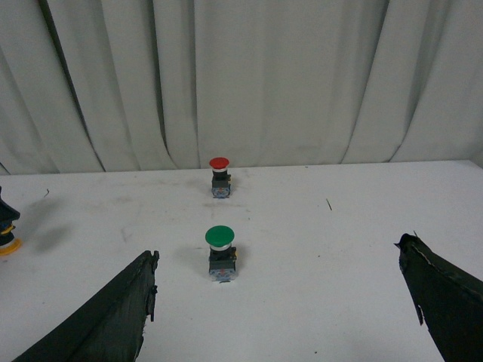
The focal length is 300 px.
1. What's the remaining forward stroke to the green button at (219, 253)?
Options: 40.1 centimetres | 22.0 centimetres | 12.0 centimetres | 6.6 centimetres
22.0 centimetres
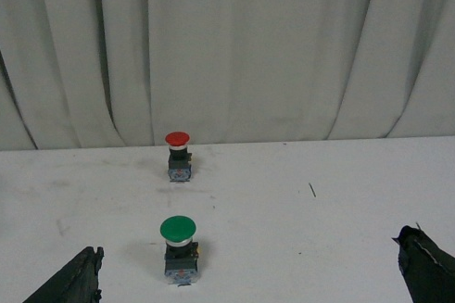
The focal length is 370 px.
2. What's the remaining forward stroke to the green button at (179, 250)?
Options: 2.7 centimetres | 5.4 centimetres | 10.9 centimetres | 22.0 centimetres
22.0 centimetres
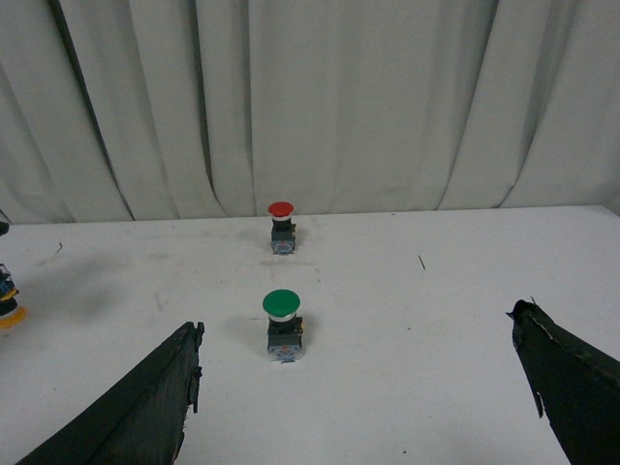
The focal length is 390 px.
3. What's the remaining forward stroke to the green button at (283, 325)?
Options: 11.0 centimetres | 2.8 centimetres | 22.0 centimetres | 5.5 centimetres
22.0 centimetres
